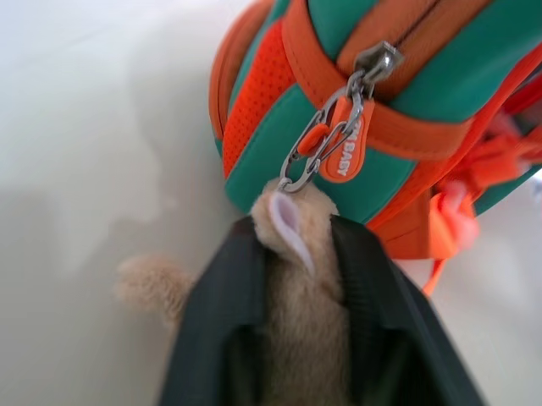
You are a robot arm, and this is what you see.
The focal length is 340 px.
**Question:** camera to the tan plush toy located at (301, 321) distance pls
Answer in inches. Format: JSON
**Answer:** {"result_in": 2.7}

**Question:** camera to the spot at (406, 92) distance pls
Answer in inches. Format: JSON
**Answer:** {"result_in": 3.2}

**Question:** camera to the spot at (443, 139) distance pls
Answer in inches. Format: JSON
**Answer:** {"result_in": 3.4}

**Question:** camera to the spot at (379, 244) distance pls
Answer in inches. Format: JSON
**Answer:** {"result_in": 2.9}

**Question:** camera to the spot at (350, 44) distance pls
Answer in inches. Format: JSON
**Answer:** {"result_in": 3.1}

**Question:** camera to the spot at (268, 108) distance pls
Answer in inches. Format: JSON
**Answer:** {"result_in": 3.8}

**Question:** checking depth order, the spot at (358, 31) or the spot at (268, 65) nearer the camera? Format: JSON
**Answer:** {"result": "spot at (358, 31)"}

